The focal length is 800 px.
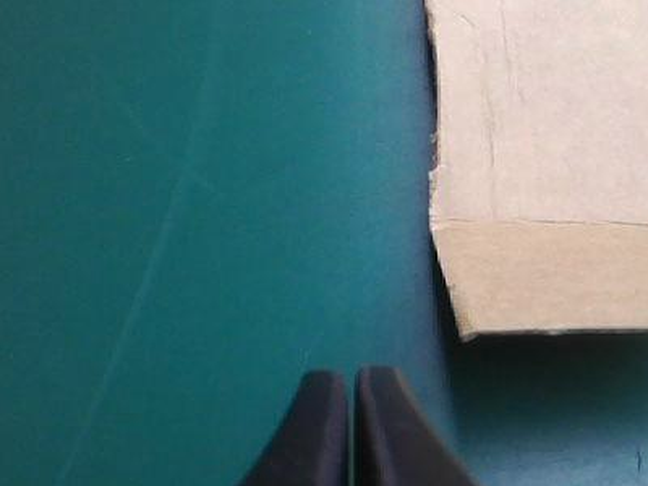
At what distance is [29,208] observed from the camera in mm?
342

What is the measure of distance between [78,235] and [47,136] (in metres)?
0.058

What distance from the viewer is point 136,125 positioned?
355 millimetres

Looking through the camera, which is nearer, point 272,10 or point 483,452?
point 483,452

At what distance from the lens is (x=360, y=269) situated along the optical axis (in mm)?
305

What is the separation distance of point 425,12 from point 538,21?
0.051 m

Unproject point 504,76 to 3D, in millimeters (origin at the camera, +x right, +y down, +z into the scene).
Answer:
(77, -71, 337)

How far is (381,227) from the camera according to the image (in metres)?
0.313

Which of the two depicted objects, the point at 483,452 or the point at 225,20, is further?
the point at 225,20

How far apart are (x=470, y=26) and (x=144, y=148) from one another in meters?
0.153

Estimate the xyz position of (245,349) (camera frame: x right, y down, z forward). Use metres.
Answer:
(-0.029, 0.039, 0.296)

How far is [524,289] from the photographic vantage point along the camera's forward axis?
240 millimetres

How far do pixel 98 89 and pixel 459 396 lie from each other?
215mm

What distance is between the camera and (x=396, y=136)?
0.332 meters

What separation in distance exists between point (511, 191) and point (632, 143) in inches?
2.08

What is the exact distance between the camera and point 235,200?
0.329m

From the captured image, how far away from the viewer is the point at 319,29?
369 mm

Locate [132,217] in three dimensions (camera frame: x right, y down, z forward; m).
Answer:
(-0.079, -0.010, 0.332)

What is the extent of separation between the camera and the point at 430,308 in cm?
29.3

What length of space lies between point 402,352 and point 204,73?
6.41 inches
